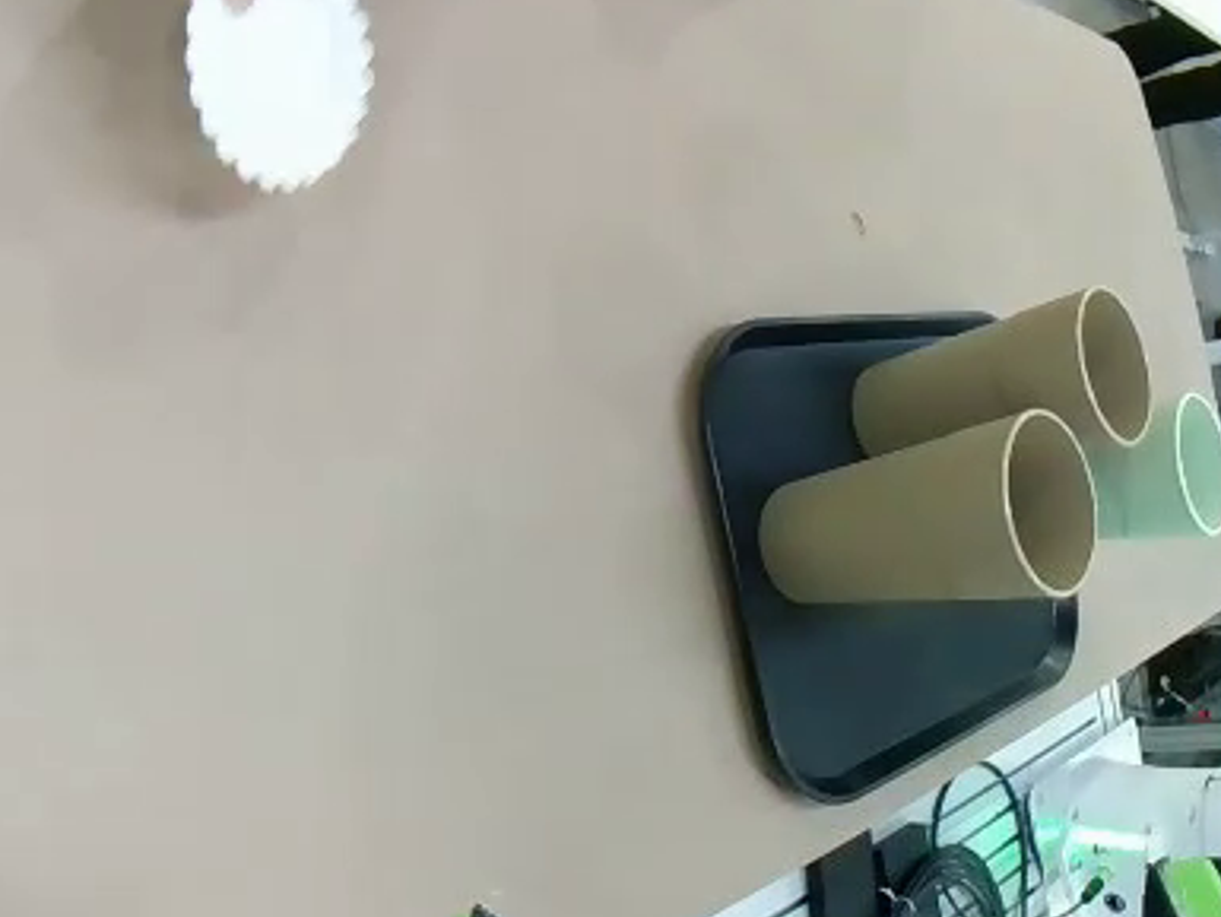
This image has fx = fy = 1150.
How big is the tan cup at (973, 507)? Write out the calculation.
Actual size ≈ 16.8 cm
Opposite edges: (765, 513), (1095, 504)
Apparent size = √((1095 − 765)² + (513 − 504)²) = 330 px
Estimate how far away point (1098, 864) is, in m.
1.057
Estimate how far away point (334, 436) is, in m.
0.437
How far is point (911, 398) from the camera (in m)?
0.635
